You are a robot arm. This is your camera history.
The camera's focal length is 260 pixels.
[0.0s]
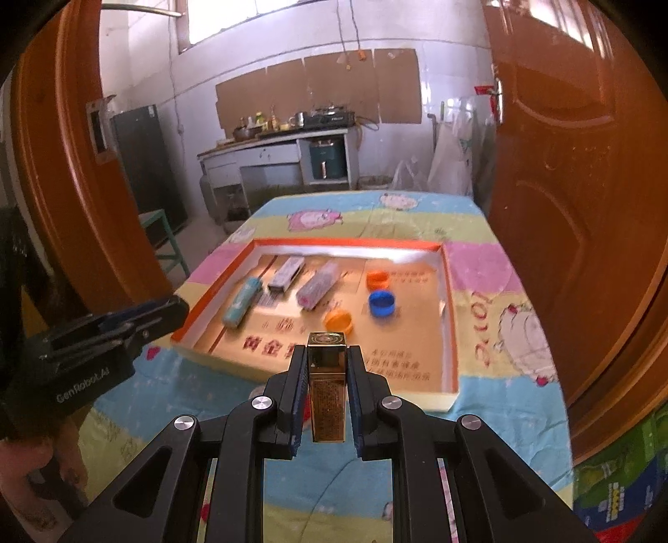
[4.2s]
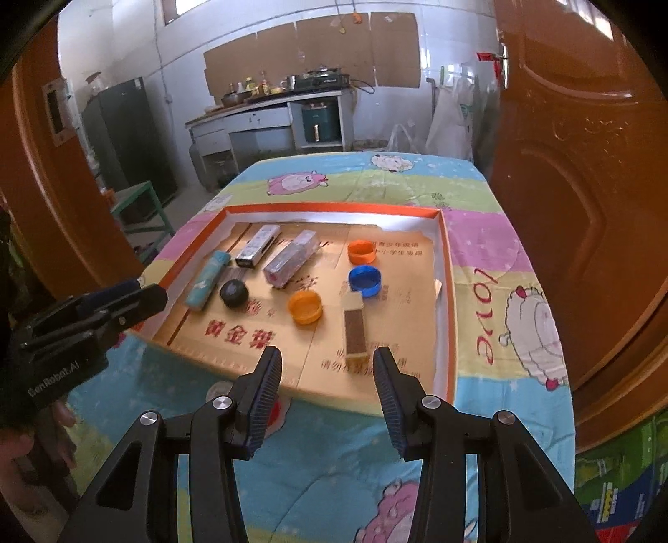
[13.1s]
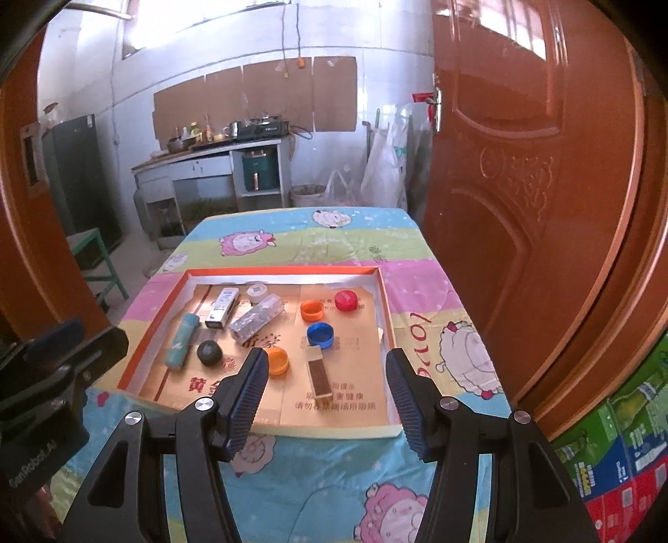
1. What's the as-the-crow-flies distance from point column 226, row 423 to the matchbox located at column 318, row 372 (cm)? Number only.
17.9
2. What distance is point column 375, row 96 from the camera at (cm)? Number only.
161.3
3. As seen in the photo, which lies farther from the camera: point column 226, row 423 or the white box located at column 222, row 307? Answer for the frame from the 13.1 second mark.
white box located at column 222, row 307
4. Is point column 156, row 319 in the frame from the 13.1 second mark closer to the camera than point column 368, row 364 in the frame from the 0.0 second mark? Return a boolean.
false
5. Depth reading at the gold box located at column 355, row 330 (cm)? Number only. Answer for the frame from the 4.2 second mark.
19.4
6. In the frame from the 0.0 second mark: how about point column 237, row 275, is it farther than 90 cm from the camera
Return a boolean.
false
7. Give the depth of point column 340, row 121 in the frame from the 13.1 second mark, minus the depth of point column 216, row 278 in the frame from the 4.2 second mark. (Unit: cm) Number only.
146.2
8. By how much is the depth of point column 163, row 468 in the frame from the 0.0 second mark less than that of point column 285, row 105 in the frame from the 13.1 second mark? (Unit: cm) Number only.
160.2
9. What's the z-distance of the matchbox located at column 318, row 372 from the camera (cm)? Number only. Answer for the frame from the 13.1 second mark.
24.2
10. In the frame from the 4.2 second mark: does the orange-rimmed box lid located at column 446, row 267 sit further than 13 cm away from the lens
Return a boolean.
true
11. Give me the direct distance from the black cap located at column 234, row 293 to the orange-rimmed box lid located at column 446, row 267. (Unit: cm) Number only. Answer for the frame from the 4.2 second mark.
20.7
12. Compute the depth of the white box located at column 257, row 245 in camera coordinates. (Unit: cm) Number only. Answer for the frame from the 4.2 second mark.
29.4
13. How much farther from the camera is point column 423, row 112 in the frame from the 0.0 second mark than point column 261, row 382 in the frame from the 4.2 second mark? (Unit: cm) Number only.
148.6
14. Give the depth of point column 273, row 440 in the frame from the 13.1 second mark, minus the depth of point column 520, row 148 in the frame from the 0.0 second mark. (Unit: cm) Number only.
-36.8
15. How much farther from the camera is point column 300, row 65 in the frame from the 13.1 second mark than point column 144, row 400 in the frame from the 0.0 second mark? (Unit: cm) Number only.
121.9
